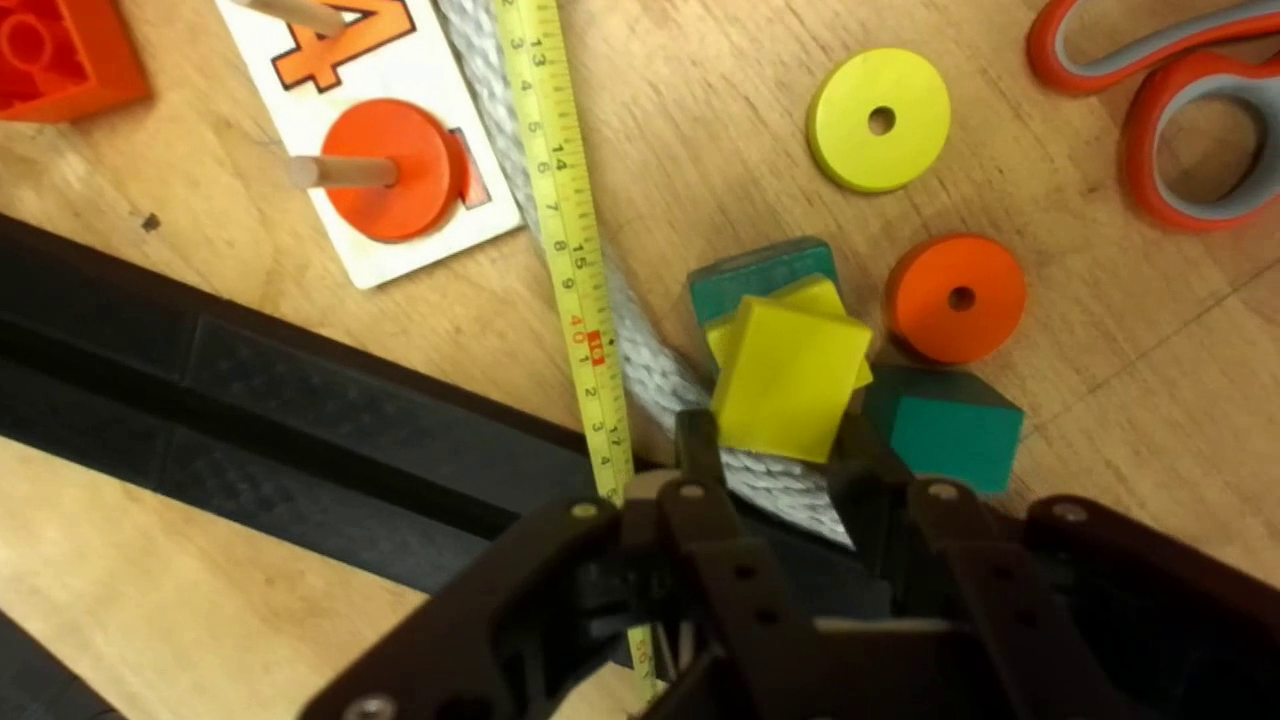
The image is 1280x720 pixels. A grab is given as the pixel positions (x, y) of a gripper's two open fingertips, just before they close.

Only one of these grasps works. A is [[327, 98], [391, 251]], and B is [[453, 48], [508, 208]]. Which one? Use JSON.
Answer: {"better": "A", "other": "misses"}

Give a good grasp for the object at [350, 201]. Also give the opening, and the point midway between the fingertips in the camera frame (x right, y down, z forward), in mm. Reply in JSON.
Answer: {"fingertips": [[345, 99], [387, 246]], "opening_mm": 36, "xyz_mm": [-68, -47, 182]}

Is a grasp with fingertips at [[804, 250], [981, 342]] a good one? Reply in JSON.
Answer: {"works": false, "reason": "misses"}

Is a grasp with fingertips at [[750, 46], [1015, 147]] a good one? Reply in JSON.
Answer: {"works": true}

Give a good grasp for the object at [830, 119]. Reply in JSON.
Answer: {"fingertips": [[785, 60], [957, 183]]}

